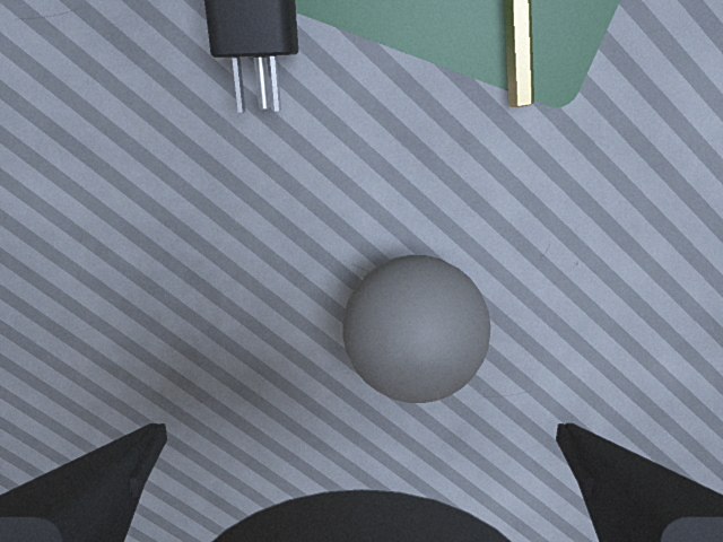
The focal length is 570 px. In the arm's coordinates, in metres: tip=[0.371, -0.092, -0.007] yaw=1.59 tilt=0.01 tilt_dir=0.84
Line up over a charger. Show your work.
Charger: pixel (253, 37)
Spot straight below the gripper: (360, 347)
Error right in the image ≈ -0.035 m
Error up in the image ≈ 0.103 m
Image right, in the arm's axes = (cos(yaw), sin(yaw)) = (cos(1.59), sin(1.59)) = (-0.019, 1.000)
Image up, in the arm's axes = (-sin(yaw), cos(yaw)) = (-1.000, -0.019)
Move = error right * image right + error up * image up = -0.035 * (-0.019, 1.000) + 0.103 * (-1.000, -0.019) = (-0.102, -0.037) m
Goal = tip + move = (0.371, -0.092) + (-0.102, -0.037) = (0.269, -0.129) m
Length of the move = sqrt((-0.102)^2 + (-0.037)^2) = 0.109 m
Lined up already (within 0.02 m)? 0.109 >= 0.02, so no
